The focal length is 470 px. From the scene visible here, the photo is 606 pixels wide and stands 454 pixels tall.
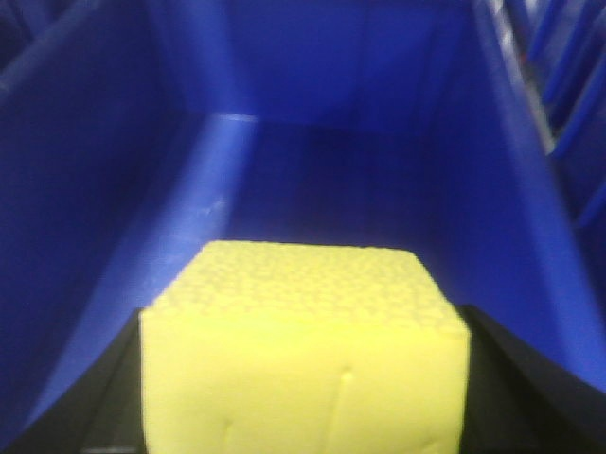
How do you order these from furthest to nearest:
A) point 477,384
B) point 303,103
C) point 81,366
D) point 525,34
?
point 525,34
point 303,103
point 81,366
point 477,384

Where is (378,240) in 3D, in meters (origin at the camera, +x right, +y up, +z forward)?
(0.073, -0.028, 0.450)

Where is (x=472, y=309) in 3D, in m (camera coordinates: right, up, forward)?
(0.037, -0.022, 0.103)

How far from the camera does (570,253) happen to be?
0.241 meters

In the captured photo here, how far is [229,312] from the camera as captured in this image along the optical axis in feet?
0.253

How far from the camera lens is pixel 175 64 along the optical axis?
523 millimetres

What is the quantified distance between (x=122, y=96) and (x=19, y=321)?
0.724 feet

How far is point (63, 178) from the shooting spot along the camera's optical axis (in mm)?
372

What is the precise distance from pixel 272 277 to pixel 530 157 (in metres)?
0.251

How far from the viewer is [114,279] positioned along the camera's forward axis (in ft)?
1.327

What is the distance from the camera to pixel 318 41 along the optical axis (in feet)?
1.608

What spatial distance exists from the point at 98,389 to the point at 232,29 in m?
0.471

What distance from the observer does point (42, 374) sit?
1.142ft

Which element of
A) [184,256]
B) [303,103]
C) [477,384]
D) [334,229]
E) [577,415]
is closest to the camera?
[577,415]

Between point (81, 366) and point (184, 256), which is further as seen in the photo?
point (184, 256)

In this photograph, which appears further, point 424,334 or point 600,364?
point 600,364

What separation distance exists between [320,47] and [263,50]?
0.200ft

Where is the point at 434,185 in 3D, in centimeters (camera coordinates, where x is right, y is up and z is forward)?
(13.6, 2.7, 48.4)

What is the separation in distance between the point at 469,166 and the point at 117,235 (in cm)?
31.6

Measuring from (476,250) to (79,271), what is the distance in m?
0.323

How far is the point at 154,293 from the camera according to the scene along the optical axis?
39.7 centimetres

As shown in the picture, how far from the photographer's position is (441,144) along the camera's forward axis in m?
0.473

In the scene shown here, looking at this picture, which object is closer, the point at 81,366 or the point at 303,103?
the point at 81,366
